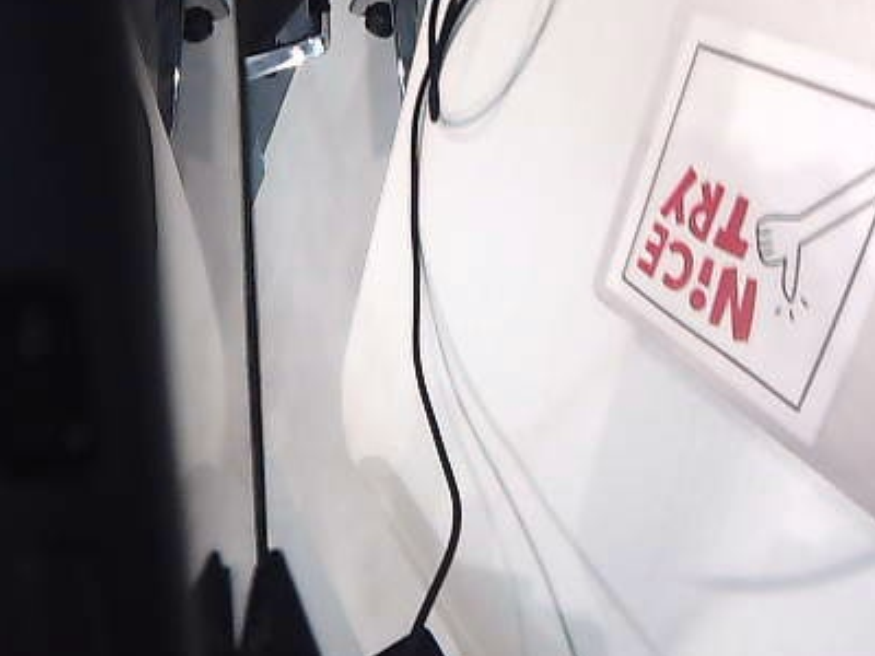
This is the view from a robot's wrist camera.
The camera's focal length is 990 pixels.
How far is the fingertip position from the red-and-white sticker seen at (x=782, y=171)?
21.7 cm.
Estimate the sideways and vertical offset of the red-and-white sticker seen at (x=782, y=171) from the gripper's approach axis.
13.0 cm right, 4.6 cm down.
